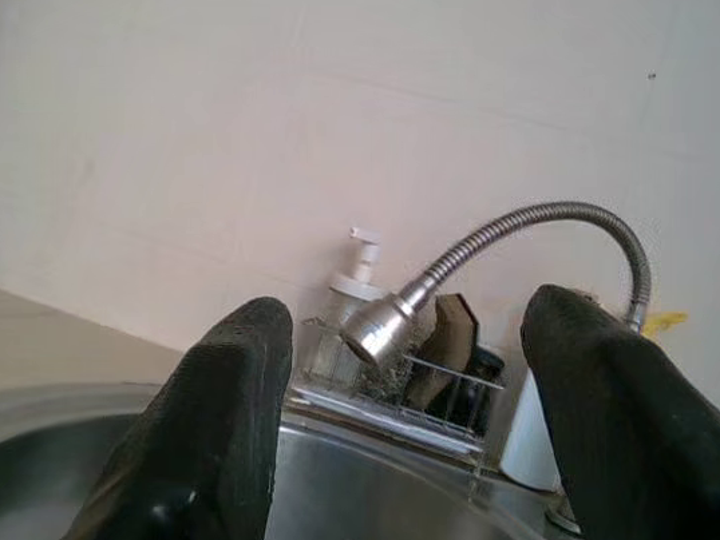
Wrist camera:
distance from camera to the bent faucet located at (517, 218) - 39.2 cm
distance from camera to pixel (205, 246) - 62.3 cm
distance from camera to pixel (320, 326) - 55.0 cm
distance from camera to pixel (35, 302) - 66.8 cm
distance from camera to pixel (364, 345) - 33.2 cm
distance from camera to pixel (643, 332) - 53.4 cm
